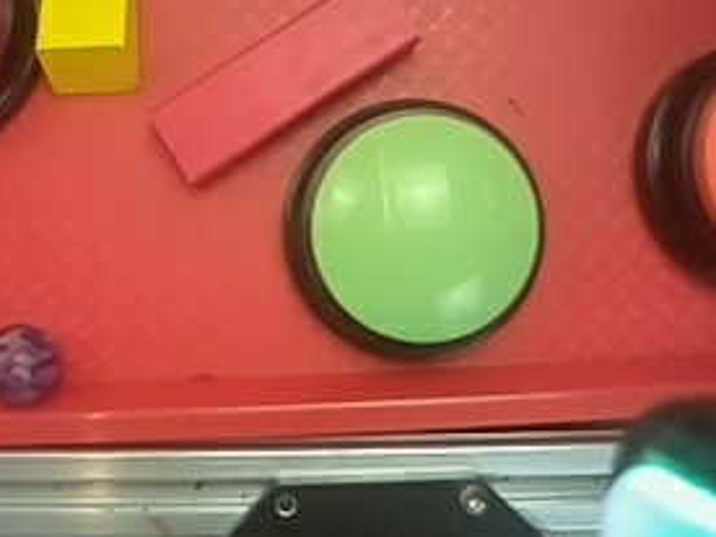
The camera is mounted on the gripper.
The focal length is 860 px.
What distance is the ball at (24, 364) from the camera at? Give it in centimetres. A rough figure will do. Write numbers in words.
Twenty-seven centimetres
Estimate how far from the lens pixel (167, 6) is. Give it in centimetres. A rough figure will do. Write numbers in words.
Thirty centimetres
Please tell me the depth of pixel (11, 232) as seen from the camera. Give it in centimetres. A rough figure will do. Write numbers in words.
Twenty-nine centimetres
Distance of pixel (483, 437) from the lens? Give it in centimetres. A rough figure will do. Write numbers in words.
Thirty centimetres
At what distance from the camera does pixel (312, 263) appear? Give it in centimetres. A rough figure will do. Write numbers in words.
Twenty-eight centimetres
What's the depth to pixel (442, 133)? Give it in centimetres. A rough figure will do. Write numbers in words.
Twenty-seven centimetres
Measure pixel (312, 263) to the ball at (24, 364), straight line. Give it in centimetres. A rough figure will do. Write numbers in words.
Ten centimetres
